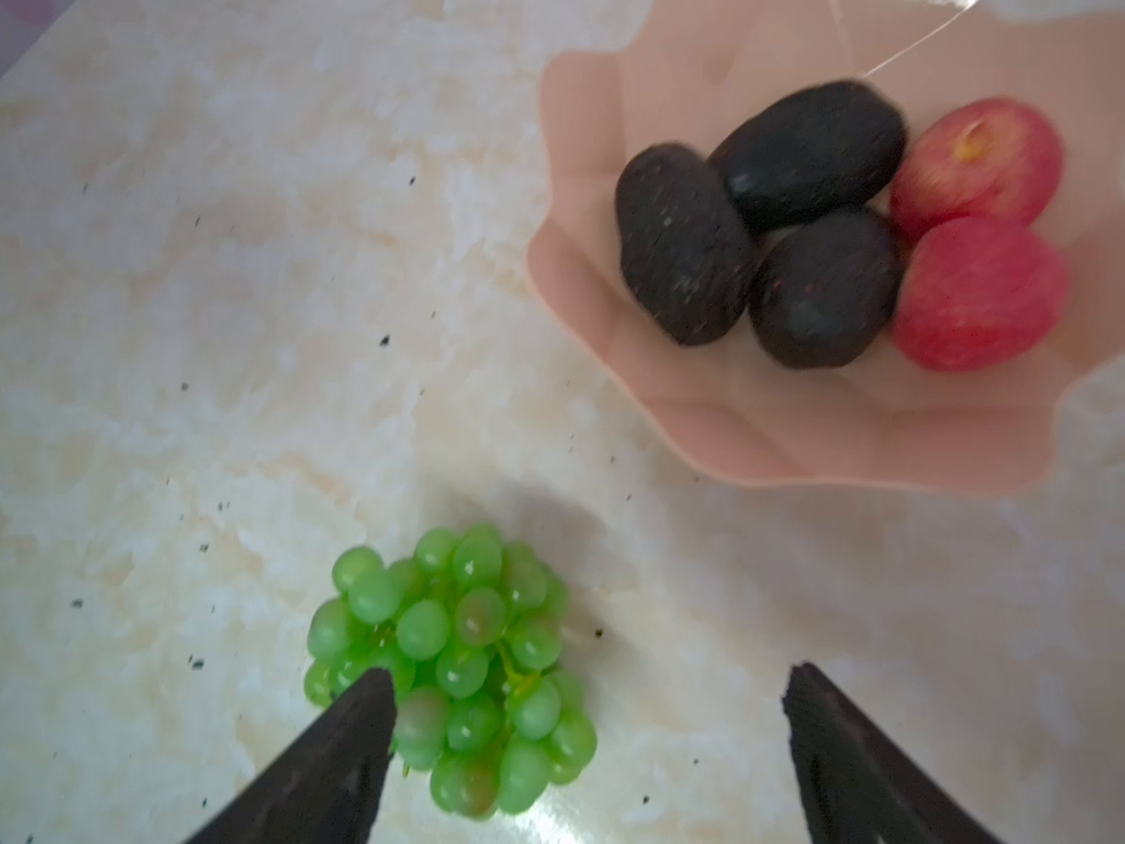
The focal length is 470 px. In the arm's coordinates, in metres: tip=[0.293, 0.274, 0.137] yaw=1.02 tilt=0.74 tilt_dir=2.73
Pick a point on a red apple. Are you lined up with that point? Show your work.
Red apple: at (981, 165)
Where the gripper would land if lowered straight down: (616, 616)
Error right in the picture ≈ 0.146 m
Error up in the picture ≈ 0.159 m
Picture right, in the arm's axes = (cos(yaw), sin(yaw)) = (cos(1.02), sin(1.02)) = (0.523, 0.852)
Picture up, in the arm's axes = (-sin(yaw), cos(yaw)) = (-0.852, 0.523)
Move = error right · picture right + error up · picture up = 0.146 · (0.523, 0.852) + 0.159 · (-0.852, 0.523) = (-0.059, 0.208) m
Target = tip + move = (0.293, 0.274) + (-0.059, 0.208) = (0.234, 0.482) m
Length of the move = √((-0.059)² + 0.208²) = 0.216 m
Lined up (within 0.02 m)? 0.216 ≥ 0.02, so no
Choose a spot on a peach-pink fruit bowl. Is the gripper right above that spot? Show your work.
Peach-pink fruit bowl: at (882, 423)
Where the gripper would land if lowered straight down: (616, 616)
Error right in the picture ≈ 0.112 m
Error up in the picture ≈ 0.074 m
Picture right, in the arm's axes = (cos(yaw), sin(yaw)) = (cos(1.02), sin(1.02)) = (0.523, 0.852)
Picture up, in the arm's axes = (-sin(yaw), cos(yaw)) = (-0.852, 0.523)
Move = error right · picture right + error up · picture up = 0.112 · (0.523, 0.852) + 0.074 · (-0.852, 0.523) = (-0.004, 0.134) m
Target = tip + move = (0.293, 0.274) + (-0.004, 0.134) = (0.289, 0.408) m
Length of the move = √((-0.004)² + 0.134²) = 0.134 m
Lined up (within 0.02 m)? 0.134 ≥ 0.02, so no
